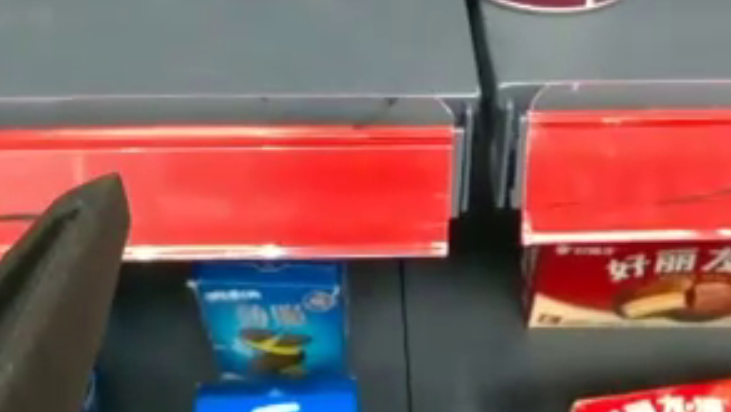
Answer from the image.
Query: How far into the scene is the spot at (363, 375), counting from the camera? Reply in plain English.
Result: Approximately 633 millimeters.
Query: distance from camera to the spot at (288, 56)? Reply in plain English.
Result: Depth: 248 millimeters.
Query: Am I right that the spot at (273, 358) is closer to the camera than the spot at (213, 118), or not? (yes/no)
Result: no
Query: Find the depth of the spot at (457, 181). Reply in plain English.
Result: Around 245 millimeters.
Query: What is the true 3D distance from the spot at (457, 181) to the spot at (213, 118)? Reply in plain English.
Result: 74 millimeters or so.
